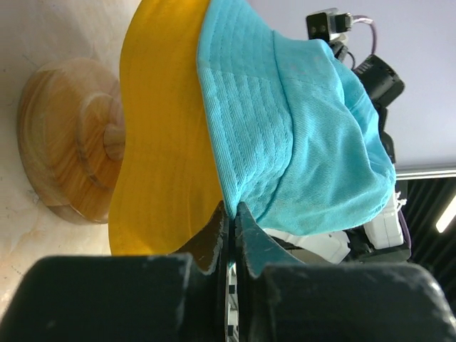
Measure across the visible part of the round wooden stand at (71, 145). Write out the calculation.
Actual size ≈ 13.2 cm
Edge pixels: (71, 60), (71, 221)
Apparent size = 221 - 60 = 161 px
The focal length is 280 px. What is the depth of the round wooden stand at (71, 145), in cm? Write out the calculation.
Depth = focal length · actual size / apparent size = 280 · 13.2 / 161 = 23.0 cm
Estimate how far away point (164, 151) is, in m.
0.160
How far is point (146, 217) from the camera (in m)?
0.161
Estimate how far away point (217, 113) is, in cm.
13.9
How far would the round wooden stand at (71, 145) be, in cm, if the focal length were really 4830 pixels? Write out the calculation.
Depth = focal length · actual size / apparent size = 4830 · 13.2 / 161 = 396.0 cm
